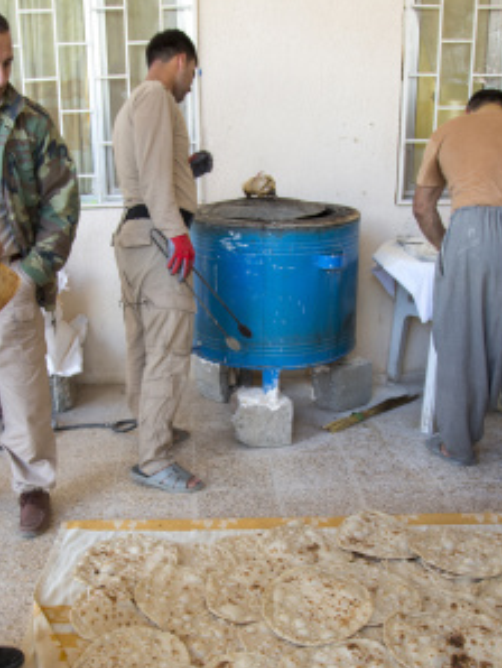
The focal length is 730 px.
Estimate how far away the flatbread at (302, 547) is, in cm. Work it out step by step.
Edges: (262, 536), (353, 558)
Physical size ≈ 32.9 cm
Size in the image = √((353 − 262)² + (558 − 536)²) = 94 px
Depth = focal length × physical size / size in the image = 730 × 32.9 / 94 = 255.5 cm
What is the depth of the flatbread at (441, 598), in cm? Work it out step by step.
Edges: (406, 611), (489, 611)
Physical size ≈ 25.8 cm
Size in the image = 489 − 406 = 83 px
Depth = focal length × physical size / size in the image = 730 × 25.8 / 83 = 226.9 cm
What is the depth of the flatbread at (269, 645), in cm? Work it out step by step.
Edges: (239, 627), (281, 657)
Physical size ≈ 15.0 cm
Size in the image = √((281 − 239)² + (657 − 627)²) = 52 px
Depth = focal length × physical size / size in the image = 730 × 15.0 / 52 = 210.6 cm
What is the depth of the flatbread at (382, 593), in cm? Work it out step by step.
Edges: (328, 561), (380, 625)
Physical size ≈ 26.5 cm
Size in the image = √((380 − 328)² + (625 − 561)²) = 82 px
Depth = focal length × physical size / size in the image = 730 × 26.5 / 82 = 235.9 cm
